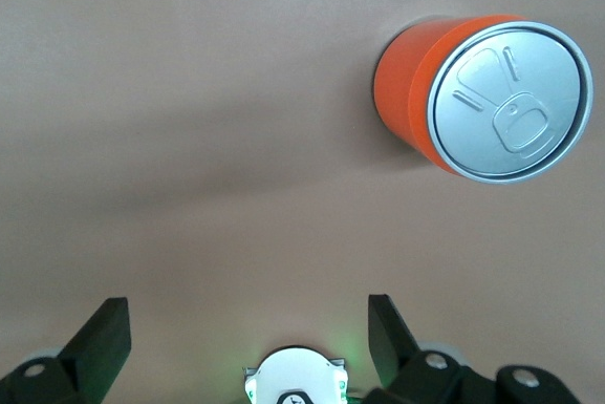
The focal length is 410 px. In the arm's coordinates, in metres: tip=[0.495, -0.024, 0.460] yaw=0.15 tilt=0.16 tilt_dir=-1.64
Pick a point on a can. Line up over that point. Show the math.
Can: at (489, 93)
Going straight down, the gripper lands at: (276, 110)
Error right in the image ≈ 0.216 m
Error up in the image ≈ 0.049 m
Image right, in the arm's axes = (cos(yaw), sin(yaw)) = (cos(0.15), sin(0.15)) = (0.989, 0.149)
Image up, in the arm's axes = (-sin(yaw), cos(yaw)) = (-0.149, 0.989)
Move = error right × image right + error up × image up = 0.216 × (0.989, 0.149) + 0.049 × (-0.149, 0.989) = (0.206, 0.081) m
New position = tip + move = (0.495, -0.024) + (0.206, 0.081) = (0.701, 0.057) m
Distance to move = √(0.206² + 0.081²) = 0.221 m
Lined up to begin with (within 0.02 m)? 0.221 ≥ 0.02, so no
